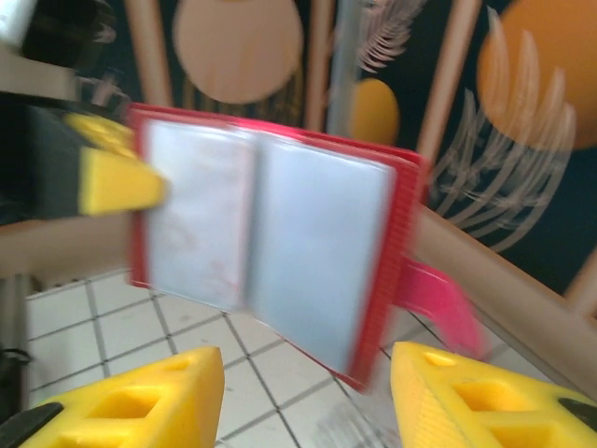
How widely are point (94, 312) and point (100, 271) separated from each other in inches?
4.95

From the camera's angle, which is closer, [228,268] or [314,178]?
[314,178]

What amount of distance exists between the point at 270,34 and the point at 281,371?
624 mm

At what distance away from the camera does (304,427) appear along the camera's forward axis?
505mm

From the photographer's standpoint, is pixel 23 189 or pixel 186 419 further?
pixel 23 189

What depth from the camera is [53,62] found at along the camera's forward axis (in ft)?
0.65

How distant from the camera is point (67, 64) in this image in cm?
20.4

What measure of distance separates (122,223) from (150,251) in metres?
0.63

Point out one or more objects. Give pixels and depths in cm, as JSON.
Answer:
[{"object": "open wallet", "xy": [271, 243], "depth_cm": 17.7}]

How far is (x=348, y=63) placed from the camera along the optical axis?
82.2 cm

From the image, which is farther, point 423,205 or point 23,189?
point 423,205

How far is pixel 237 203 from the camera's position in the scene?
0.18 meters

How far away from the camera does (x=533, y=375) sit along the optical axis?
1.912 feet

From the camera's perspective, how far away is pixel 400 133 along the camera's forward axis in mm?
774

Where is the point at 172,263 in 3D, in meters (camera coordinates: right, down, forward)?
(-0.069, 0.020, 0.201)

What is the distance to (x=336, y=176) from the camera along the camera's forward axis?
14.7 cm

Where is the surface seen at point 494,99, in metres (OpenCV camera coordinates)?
(0.313, -0.204, 0.582)

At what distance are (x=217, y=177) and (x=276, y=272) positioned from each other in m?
0.06
